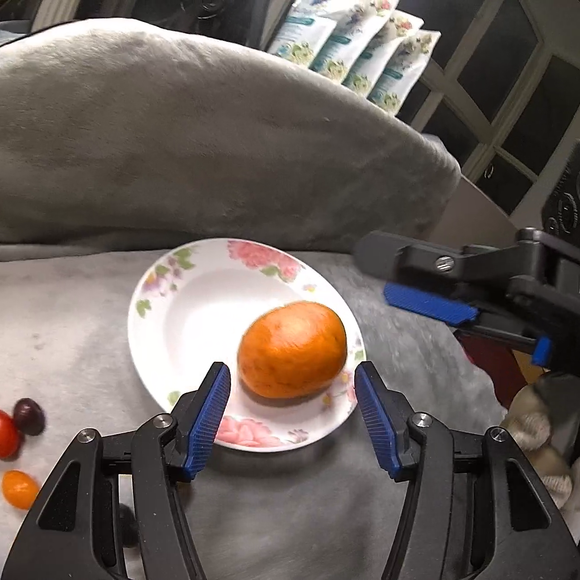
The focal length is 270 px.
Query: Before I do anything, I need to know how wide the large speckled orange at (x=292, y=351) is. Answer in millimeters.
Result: 65
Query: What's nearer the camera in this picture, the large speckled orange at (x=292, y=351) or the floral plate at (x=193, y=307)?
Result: large speckled orange
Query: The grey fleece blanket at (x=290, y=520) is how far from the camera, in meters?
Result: 0.129
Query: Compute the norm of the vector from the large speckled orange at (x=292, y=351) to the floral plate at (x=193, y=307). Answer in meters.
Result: 0.101
